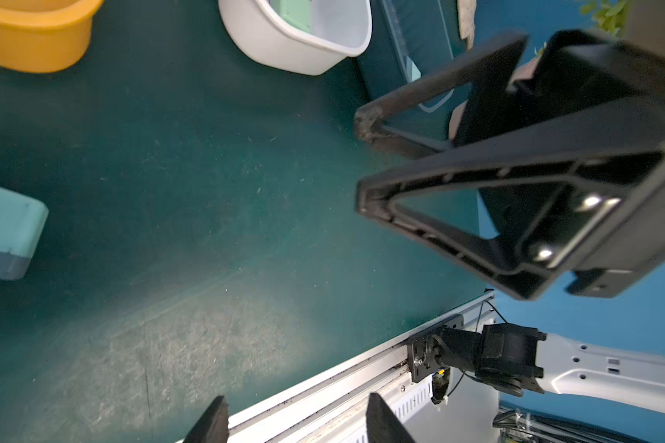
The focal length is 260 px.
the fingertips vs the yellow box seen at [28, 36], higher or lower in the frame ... lower
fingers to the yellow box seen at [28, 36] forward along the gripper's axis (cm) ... 9.7
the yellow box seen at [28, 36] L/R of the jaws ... left
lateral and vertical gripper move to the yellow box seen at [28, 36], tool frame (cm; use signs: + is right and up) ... (-13.4, 11.8)
